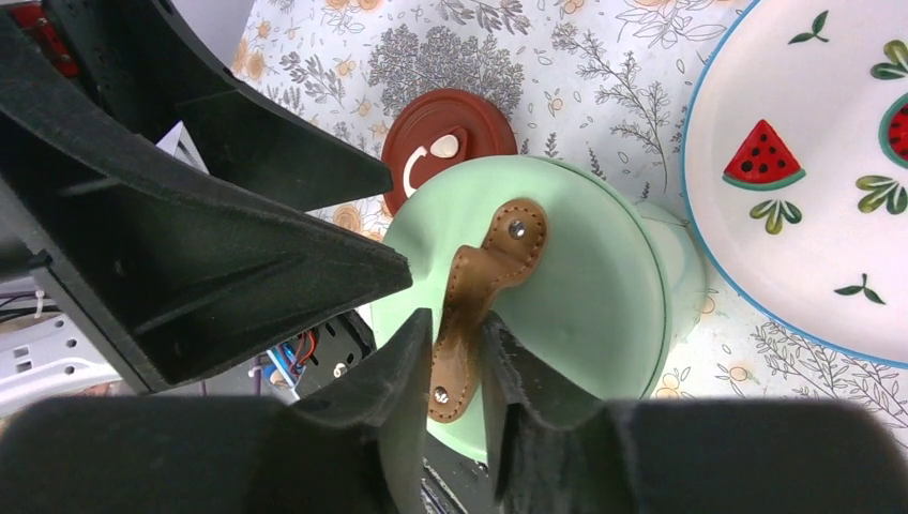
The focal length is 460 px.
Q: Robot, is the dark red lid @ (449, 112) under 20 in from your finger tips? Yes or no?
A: Yes.
